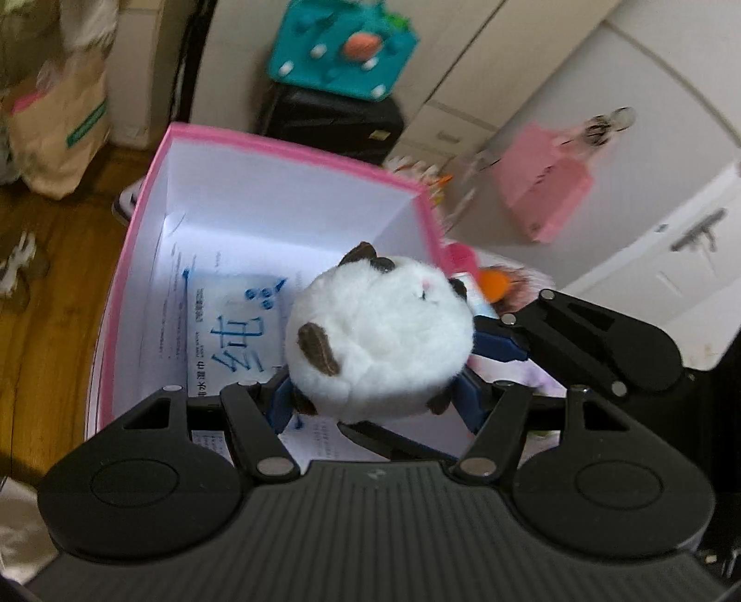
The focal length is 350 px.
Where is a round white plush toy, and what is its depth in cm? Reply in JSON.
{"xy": [379, 333], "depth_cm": 10.3}
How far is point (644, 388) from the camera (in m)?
0.11
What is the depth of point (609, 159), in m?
0.74
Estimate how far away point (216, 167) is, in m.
0.21
